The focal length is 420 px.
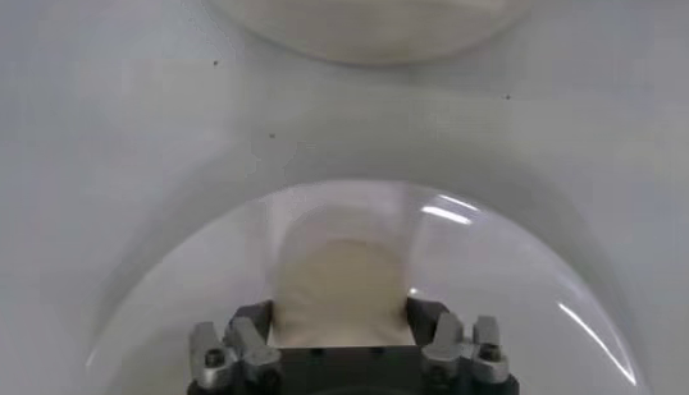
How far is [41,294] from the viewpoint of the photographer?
0.24 meters

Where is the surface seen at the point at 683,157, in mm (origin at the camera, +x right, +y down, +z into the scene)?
(224, -26, 287)

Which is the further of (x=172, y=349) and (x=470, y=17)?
(x=470, y=17)

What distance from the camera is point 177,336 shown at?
0.23 metres

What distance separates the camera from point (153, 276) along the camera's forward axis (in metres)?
0.22

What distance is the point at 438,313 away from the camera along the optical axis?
8.10 inches

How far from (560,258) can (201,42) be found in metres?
0.26

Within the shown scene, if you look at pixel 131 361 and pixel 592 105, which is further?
pixel 592 105

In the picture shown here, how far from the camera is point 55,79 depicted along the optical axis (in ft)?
0.87

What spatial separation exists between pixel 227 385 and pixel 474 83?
236mm

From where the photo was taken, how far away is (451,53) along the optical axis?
0.941 ft

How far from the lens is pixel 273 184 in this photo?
0.862ft

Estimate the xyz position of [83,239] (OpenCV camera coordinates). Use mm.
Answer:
(-159, 26, 248)

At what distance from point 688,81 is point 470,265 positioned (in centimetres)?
20.3

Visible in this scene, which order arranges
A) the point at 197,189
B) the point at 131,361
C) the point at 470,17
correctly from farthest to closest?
1. the point at 470,17
2. the point at 197,189
3. the point at 131,361

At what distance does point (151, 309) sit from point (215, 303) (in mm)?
34

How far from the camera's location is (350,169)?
268 millimetres

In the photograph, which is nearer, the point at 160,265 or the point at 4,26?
the point at 160,265

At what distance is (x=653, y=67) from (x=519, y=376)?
22.7cm

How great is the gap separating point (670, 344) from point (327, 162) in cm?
24.3

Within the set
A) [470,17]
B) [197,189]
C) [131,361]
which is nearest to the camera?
[131,361]

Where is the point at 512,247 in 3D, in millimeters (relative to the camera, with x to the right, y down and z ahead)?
(98, 29, 249)

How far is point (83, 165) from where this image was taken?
10.08 inches
